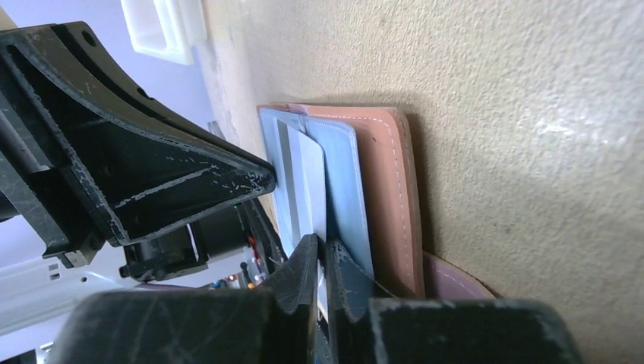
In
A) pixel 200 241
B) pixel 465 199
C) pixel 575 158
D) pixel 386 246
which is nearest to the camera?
pixel 575 158

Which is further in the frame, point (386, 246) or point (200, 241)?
point (200, 241)

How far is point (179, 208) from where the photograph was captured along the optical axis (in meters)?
0.18

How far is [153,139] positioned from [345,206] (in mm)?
97

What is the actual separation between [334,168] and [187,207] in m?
0.10

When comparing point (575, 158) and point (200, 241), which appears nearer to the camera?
point (575, 158)

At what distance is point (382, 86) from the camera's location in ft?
0.29

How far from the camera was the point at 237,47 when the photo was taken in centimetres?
24.7

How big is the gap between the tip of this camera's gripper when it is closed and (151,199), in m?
0.09

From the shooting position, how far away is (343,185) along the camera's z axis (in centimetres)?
11.2

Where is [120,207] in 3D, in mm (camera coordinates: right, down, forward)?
(-101, 10, 159)

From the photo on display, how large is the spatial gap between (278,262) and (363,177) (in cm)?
27.3

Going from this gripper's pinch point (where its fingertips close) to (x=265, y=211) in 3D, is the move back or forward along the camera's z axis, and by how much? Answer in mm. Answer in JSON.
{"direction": "forward", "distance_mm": 216}

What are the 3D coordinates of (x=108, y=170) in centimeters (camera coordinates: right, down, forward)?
(-10.4, -0.8, 15.5)

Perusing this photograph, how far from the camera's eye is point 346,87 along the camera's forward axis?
0.11 m

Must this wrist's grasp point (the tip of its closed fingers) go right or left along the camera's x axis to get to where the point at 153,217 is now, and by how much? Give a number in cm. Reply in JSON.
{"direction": "left", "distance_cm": 9.0}

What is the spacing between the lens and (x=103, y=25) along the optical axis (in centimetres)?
50.6

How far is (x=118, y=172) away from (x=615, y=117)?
0.18 meters

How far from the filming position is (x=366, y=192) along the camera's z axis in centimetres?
10.3

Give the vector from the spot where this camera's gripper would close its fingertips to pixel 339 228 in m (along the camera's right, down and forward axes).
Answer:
(0.006, -0.010, -0.022)

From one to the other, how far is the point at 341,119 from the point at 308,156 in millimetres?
33

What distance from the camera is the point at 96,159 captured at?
0.15 metres

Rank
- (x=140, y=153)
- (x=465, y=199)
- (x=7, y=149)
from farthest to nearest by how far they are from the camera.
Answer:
(x=140, y=153)
(x=7, y=149)
(x=465, y=199)

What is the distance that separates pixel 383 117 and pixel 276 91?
0.389 ft

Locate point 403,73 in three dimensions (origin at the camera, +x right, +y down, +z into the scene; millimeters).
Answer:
(18, -28, 80)

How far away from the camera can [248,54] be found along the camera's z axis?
0.722 ft

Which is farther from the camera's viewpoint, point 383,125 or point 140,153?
point 140,153
